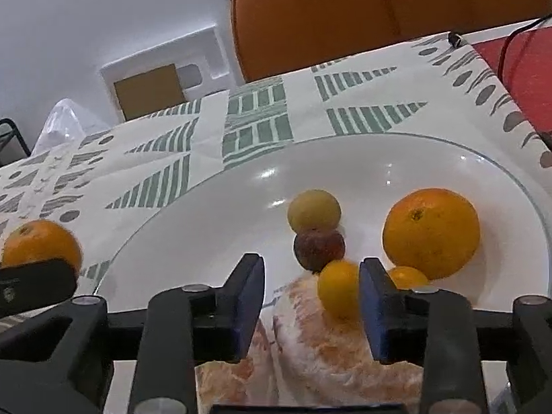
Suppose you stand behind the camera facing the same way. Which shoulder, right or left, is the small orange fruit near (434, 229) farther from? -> left
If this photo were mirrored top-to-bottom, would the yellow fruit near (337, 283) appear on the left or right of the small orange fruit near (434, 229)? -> left
